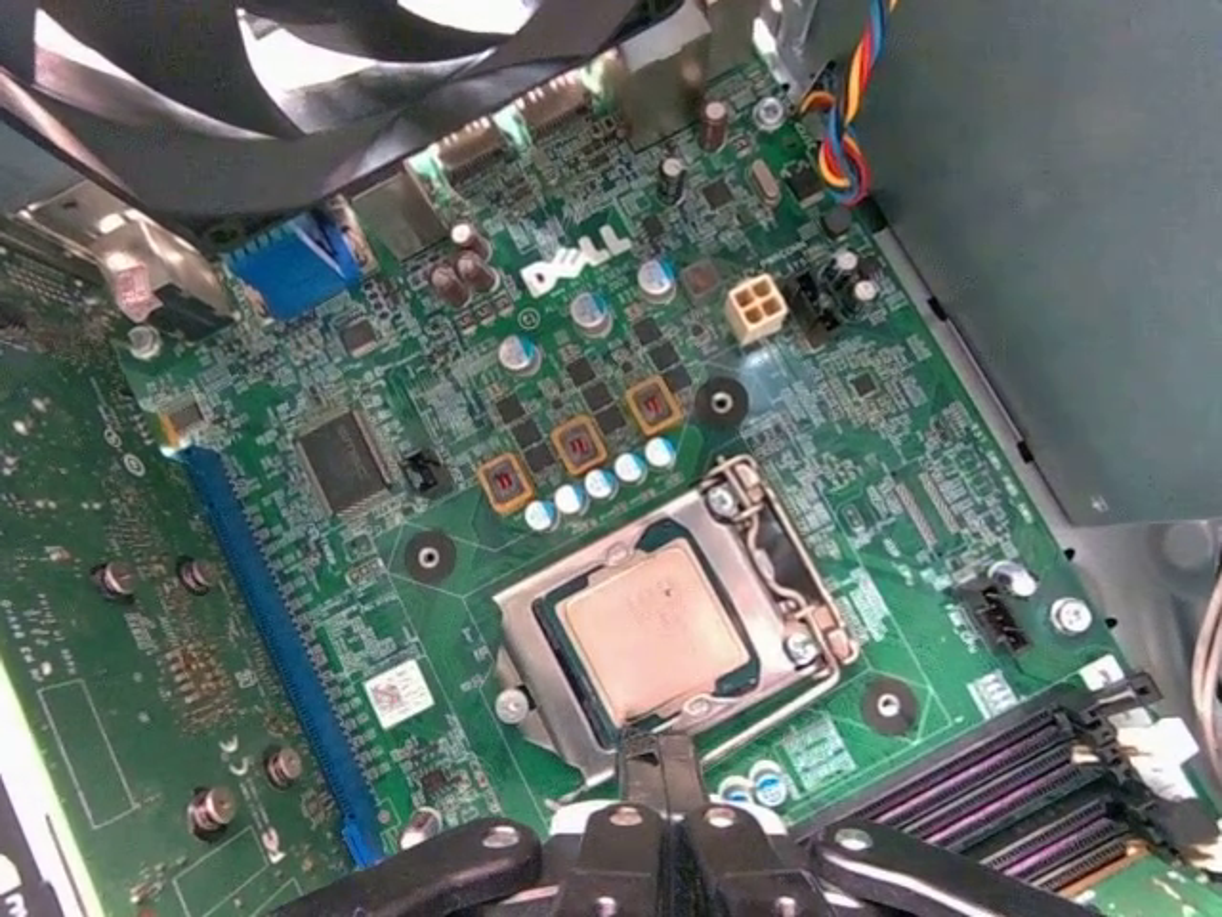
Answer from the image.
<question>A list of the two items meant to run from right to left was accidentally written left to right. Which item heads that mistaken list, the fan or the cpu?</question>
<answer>the fan</answer>
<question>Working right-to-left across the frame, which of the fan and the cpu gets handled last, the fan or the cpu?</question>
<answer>the fan</answer>
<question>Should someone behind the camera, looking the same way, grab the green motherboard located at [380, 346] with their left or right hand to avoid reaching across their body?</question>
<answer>left</answer>
